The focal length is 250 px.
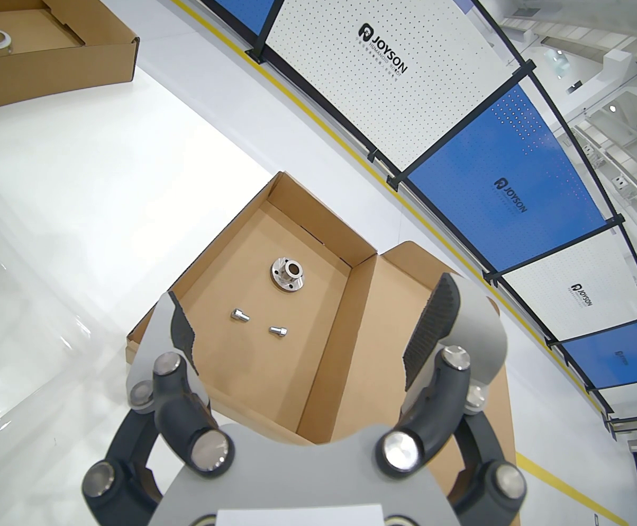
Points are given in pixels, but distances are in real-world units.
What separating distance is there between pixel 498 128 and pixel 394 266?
151.3 cm

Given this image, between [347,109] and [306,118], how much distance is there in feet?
1.038

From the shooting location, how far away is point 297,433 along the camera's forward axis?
28.6 centimetres

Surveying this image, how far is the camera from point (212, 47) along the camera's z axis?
1379mm

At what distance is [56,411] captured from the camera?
0.192 meters

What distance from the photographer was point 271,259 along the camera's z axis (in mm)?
372

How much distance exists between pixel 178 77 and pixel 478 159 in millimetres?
1692

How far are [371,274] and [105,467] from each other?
1.157ft

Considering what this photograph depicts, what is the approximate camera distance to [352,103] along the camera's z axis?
1377 millimetres

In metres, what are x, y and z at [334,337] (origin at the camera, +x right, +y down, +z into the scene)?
(0.020, 0.105, 0.357)

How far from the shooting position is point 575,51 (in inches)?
77.16

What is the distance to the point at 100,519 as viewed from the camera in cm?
5.2

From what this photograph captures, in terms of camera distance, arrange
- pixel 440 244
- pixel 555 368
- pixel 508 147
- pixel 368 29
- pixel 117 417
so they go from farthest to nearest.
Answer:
pixel 555 368 → pixel 440 244 → pixel 508 147 → pixel 368 29 → pixel 117 417

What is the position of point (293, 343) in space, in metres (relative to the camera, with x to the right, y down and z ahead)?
(-0.033, 0.106, 0.334)

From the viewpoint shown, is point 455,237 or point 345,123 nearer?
point 345,123

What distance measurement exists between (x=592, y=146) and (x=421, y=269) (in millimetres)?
2944

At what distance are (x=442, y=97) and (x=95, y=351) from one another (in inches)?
64.49

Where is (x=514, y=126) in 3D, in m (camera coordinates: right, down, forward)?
(1.091, -0.753, 1.356)

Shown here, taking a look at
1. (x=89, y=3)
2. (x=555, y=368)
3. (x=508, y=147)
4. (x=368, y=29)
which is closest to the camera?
(x=89, y=3)

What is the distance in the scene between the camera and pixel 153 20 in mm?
1230

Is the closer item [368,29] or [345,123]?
[368,29]

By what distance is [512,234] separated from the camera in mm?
1779

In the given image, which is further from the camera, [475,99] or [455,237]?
[455,237]
